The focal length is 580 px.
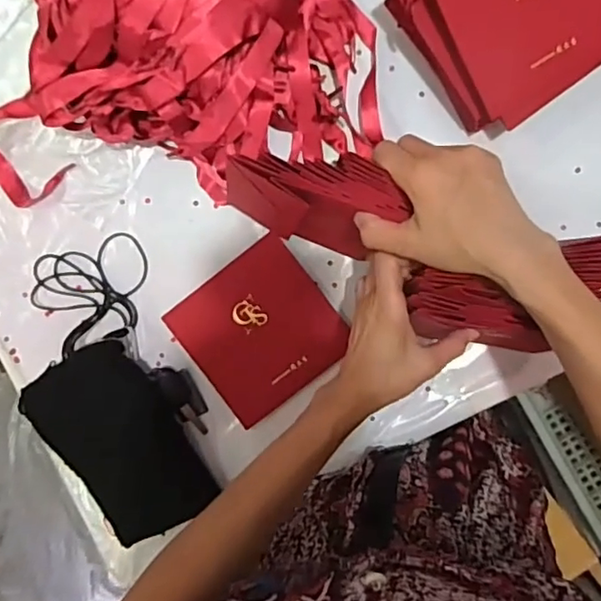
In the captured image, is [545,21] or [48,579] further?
[48,579]

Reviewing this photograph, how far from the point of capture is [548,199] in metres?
0.55

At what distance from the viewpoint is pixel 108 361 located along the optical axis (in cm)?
53.1

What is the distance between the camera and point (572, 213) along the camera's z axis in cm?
54.7

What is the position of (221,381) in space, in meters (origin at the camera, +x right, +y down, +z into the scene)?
(-0.076, 0.078, 0.560)

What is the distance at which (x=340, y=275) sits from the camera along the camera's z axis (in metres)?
0.56

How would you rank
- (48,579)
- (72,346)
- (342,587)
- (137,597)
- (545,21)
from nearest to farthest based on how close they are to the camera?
(342,587)
(137,597)
(545,21)
(72,346)
(48,579)

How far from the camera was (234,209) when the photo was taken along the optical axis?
1.854 feet

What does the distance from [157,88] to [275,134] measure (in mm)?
118

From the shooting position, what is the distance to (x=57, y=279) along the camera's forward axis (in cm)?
57.4

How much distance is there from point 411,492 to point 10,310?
0.43 metres

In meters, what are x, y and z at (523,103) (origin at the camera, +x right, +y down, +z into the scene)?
(0.191, -0.168, 0.489)

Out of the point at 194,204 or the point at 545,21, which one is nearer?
the point at 545,21

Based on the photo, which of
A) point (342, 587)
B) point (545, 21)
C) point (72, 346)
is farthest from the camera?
point (72, 346)

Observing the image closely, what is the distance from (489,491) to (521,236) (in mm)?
247

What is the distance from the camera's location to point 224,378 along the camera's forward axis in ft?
1.84

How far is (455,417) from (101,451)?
13.29 inches

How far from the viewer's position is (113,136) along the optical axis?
20.44 inches

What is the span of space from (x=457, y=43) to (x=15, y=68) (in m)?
0.41

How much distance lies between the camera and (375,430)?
0.56 m

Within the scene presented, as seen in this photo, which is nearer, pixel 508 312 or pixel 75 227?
pixel 508 312

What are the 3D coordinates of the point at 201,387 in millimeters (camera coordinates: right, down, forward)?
(-98, 87, 578)

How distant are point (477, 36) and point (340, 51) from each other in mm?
125
